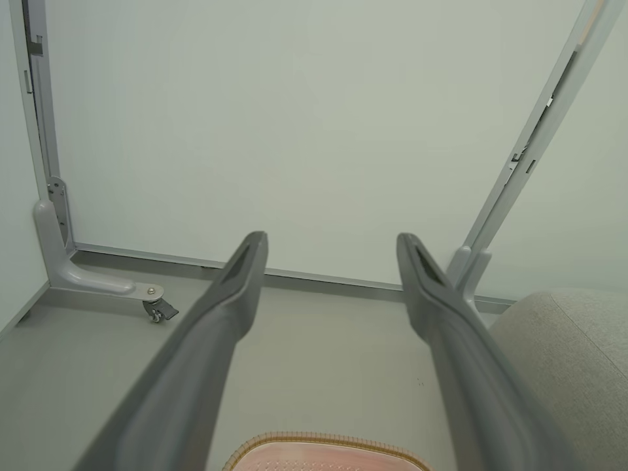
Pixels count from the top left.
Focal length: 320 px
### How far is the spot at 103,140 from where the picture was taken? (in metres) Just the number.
0.617

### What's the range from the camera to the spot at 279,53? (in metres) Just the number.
0.568

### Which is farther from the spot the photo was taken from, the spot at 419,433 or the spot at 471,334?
spot at 419,433

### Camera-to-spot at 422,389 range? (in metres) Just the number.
0.706

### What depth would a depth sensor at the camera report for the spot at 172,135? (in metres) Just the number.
0.626

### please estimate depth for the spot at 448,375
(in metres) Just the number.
0.071

